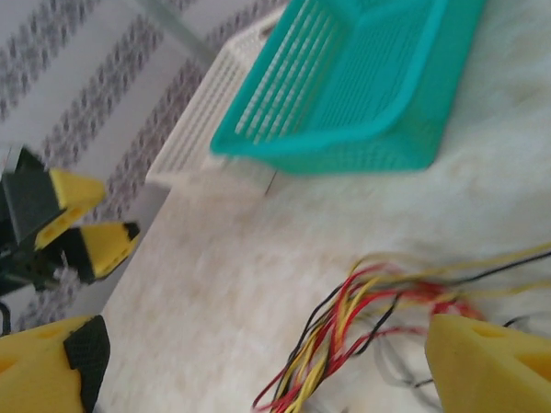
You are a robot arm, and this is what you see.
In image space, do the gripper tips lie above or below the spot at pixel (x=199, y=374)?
The gripper tips appear above the spot at pixel (x=199, y=374) in the 2D image.
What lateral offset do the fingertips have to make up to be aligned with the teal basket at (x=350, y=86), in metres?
For the teal basket: 0.114 metres right.
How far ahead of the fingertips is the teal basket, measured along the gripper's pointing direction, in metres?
0.426 metres or so.
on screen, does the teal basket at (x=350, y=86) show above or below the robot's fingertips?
The teal basket at (x=350, y=86) appears above the robot's fingertips in the image.
